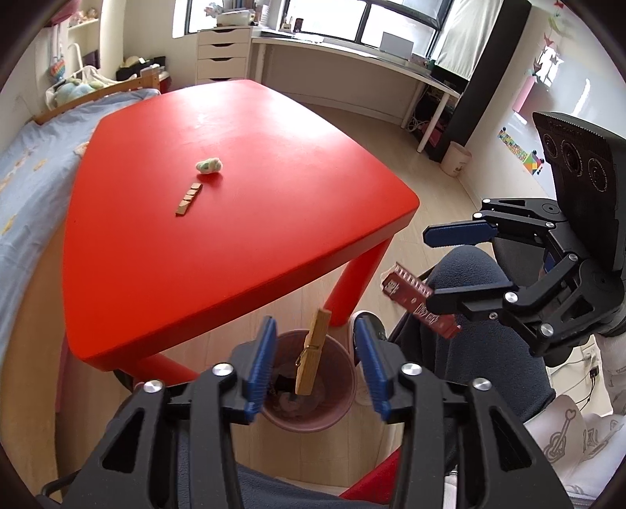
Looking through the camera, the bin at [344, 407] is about 40.4cm away.
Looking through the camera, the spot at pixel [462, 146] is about 138.7cm away.
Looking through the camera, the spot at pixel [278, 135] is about 38.3cm away.
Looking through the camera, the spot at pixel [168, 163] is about 29.4cm away.
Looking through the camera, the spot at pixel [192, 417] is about 5.3cm away.
